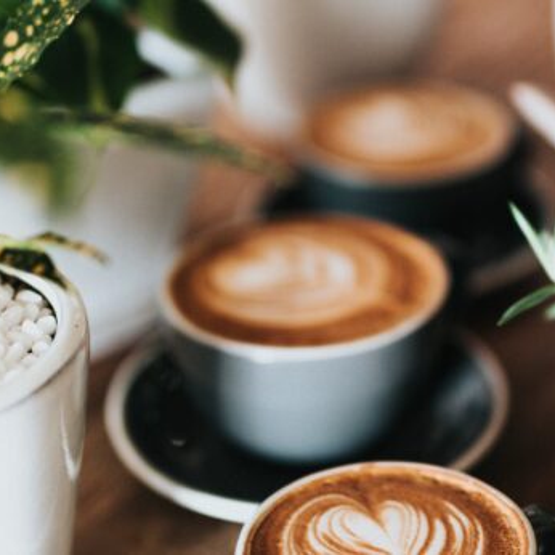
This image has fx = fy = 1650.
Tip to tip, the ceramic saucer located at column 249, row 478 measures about 13.6 centimetres.
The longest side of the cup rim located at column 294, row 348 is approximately 9.0 centimetres.
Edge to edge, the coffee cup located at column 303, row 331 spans 9.1 centimetres.
